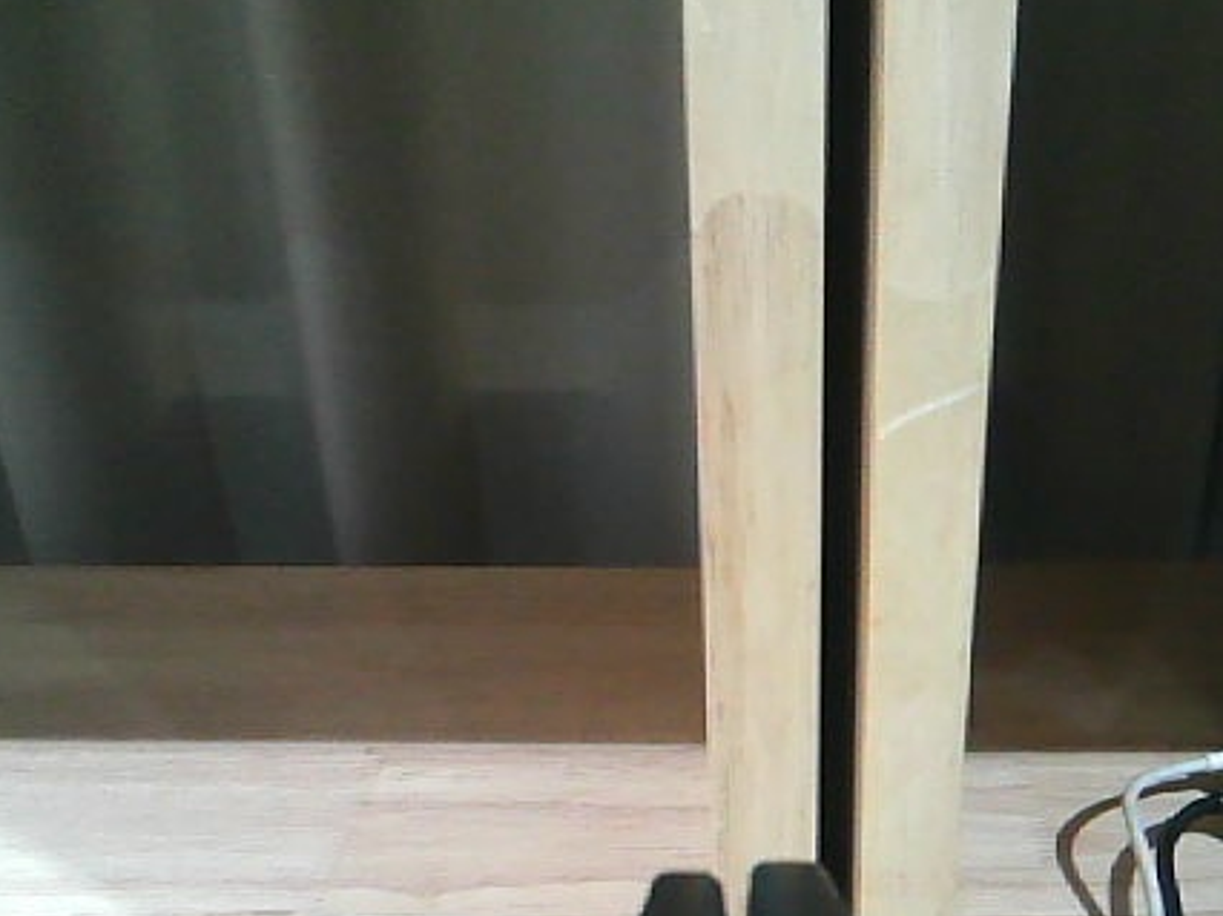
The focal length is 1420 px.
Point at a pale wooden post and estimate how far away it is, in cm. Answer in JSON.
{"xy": [945, 33], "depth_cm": 18.1}
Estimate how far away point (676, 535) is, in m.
0.630
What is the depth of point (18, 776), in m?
0.424
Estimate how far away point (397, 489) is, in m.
0.624
